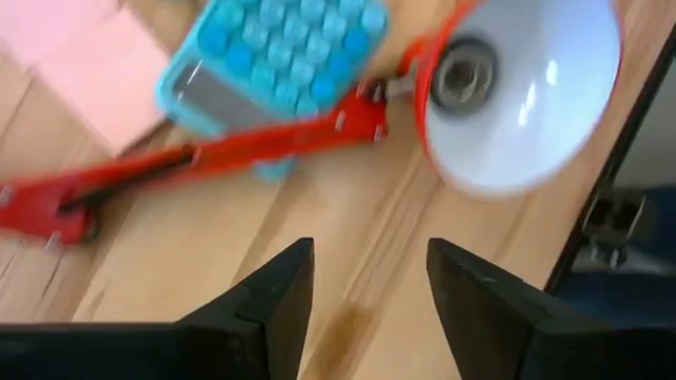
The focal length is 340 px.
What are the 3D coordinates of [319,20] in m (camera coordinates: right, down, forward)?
(-0.016, -0.126, 0.249)

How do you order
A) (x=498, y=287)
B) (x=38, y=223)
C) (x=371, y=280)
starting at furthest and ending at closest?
(x=371, y=280), (x=38, y=223), (x=498, y=287)

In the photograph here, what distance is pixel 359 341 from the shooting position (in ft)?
1.034

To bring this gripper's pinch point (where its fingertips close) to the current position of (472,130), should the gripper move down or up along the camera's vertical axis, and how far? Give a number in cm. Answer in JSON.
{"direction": "up", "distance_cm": 6.4}

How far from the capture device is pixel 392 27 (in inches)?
11.49

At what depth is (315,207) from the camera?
0.292 meters

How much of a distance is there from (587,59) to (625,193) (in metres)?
0.192

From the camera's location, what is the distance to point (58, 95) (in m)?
0.229

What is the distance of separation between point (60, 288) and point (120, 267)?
0.139 ft

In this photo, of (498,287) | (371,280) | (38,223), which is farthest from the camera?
(371,280)

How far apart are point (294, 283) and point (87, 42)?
25.7cm

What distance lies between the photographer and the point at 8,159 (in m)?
0.228

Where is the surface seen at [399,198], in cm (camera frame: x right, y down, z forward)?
(5.3, 0.5, 31.0)

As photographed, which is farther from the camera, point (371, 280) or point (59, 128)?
point (371, 280)

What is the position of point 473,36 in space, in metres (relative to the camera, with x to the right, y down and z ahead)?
(0.090, -0.106, 0.230)

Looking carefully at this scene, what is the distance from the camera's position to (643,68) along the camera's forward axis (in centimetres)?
36.1

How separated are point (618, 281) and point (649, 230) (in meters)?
0.080

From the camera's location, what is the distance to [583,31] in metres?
0.204

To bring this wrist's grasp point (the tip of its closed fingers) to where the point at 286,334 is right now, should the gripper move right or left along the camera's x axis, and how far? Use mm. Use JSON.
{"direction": "left", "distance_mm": 21}

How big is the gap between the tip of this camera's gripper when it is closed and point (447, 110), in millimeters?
174

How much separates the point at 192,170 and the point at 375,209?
15.3 centimetres

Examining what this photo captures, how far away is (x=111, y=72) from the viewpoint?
23.6 centimetres

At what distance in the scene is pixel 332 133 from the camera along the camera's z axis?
0.829 feet

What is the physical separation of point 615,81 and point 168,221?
0.314 meters

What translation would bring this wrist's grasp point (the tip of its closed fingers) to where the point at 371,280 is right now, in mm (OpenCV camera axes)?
(17, 60, 202)

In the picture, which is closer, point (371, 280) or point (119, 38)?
point (119, 38)

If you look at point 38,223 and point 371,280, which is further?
point 371,280
